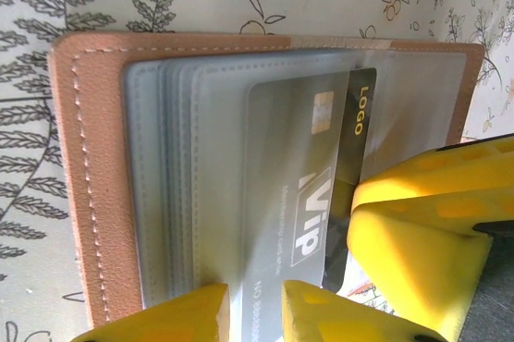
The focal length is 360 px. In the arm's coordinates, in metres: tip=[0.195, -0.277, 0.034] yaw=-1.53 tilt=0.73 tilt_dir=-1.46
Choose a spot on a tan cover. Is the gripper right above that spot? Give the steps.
Tan cover: pixel (89, 61)
Spot straight below the gripper: (239, 286)
Offset right in the image ≈ -0.026 m
Offset up in the image ≈ 0.062 m
Image right, in the arm's axes = (cos(yaw), sin(yaw)) = (cos(-1.53), sin(-1.53)) = (0.041, -0.999)
Image up, in the arm's axes = (-sin(yaw), cos(yaw)) = (0.999, 0.041)
Move = offset right * image right + offset up * image up = -0.026 * (0.041, -0.999) + 0.062 * (0.999, 0.041) = (0.061, 0.029) m
Target = tip + move = (0.195, -0.277) + (0.061, 0.029) = (0.256, -0.248) m
Length of the move = sqrt(0.061^2 + 0.029^2) = 0.068 m
Lined up (within 0.02 m)? 0.068 >= 0.02, so no
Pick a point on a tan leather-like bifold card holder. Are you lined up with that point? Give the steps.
Tan leather-like bifold card holder: pixel (425, 84)
Spot straight below the gripper: (239, 286)
Offset right in the image ≈ 0.089 m
Offset up in the image ≈ 0.043 m
Image right, in the arm's axes = (cos(yaw), sin(yaw)) = (cos(-1.53), sin(-1.53)) = (0.041, -0.999)
Image up, in the arm's axes = (-sin(yaw), cos(yaw)) = (0.999, 0.041)
Move = offset right * image right + offset up * image up = 0.089 * (0.041, -0.999) + 0.043 * (0.999, 0.041) = (0.047, -0.087) m
Target = tip + move = (0.195, -0.277) + (0.047, -0.087) = (0.242, -0.364) m
Length of the move = sqrt(0.047^2 + (-0.087)^2) = 0.099 m
Lined up (within 0.02 m)? 0.099 >= 0.02, so no
